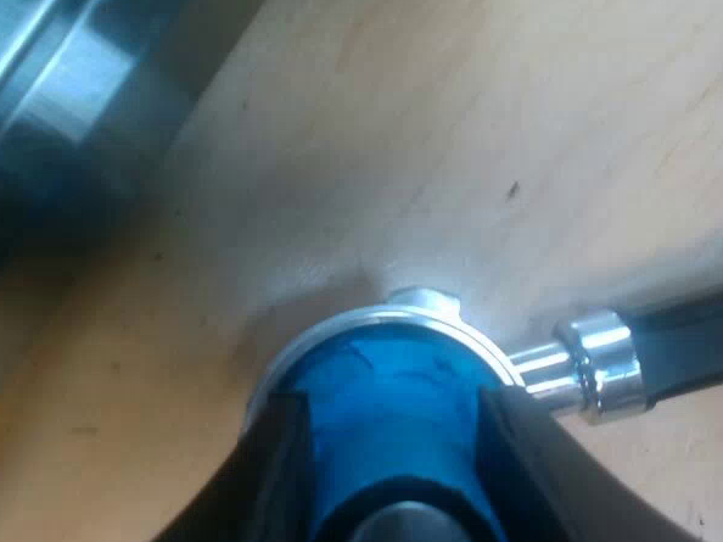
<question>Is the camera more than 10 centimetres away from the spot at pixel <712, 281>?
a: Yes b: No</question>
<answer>a</answer>
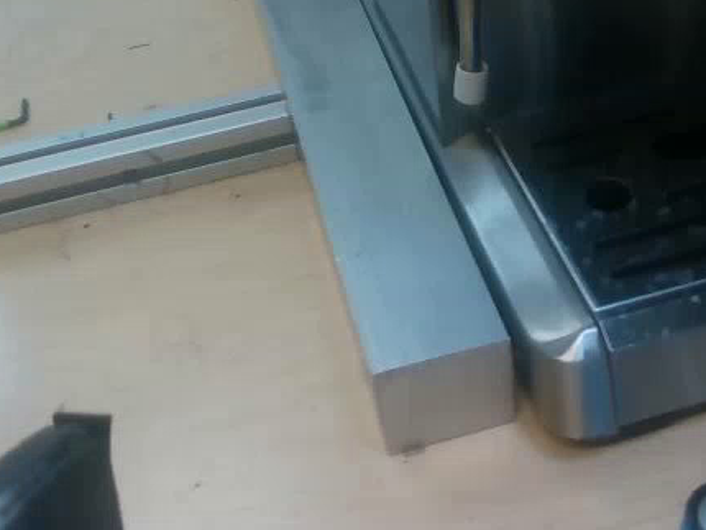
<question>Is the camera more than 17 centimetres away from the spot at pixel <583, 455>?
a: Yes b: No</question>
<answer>a</answer>
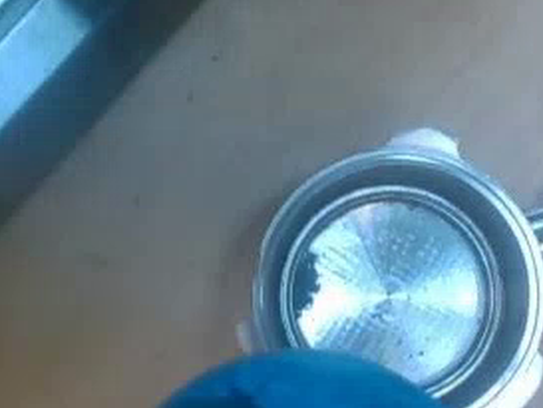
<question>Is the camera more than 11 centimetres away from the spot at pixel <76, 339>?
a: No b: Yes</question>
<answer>b</answer>
